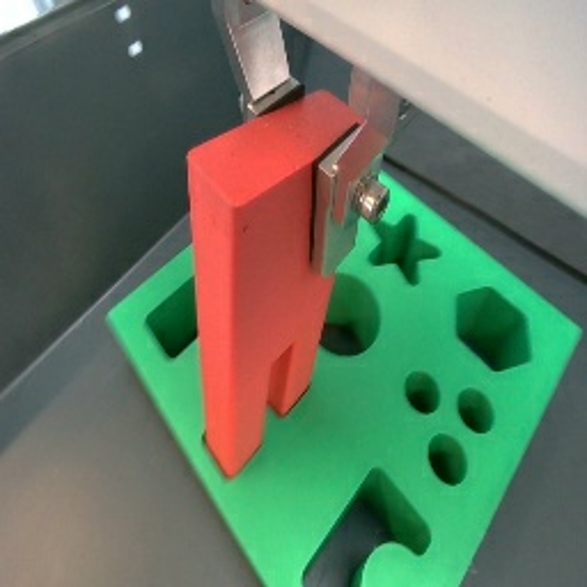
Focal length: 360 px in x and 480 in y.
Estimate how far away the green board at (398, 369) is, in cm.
22.8
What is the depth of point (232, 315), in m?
0.12
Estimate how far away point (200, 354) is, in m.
0.15
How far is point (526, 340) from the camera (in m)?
0.24
